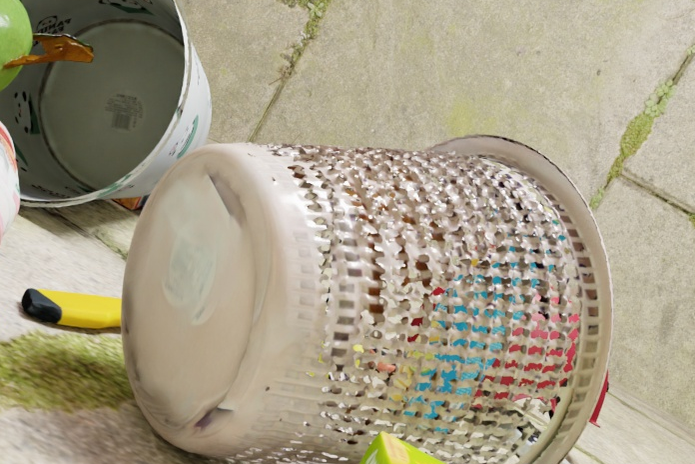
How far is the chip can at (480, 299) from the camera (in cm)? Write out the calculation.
Opposite edges: (488, 206), (488, 413)
Real size across the view ≈ 17.7 cm
Size in the image = 413 - 206 = 207 px
Focal length ≈ 920 px
Depth = focal length · real size / size in the image = 920 · 17.7 / 207 = 78.7 cm
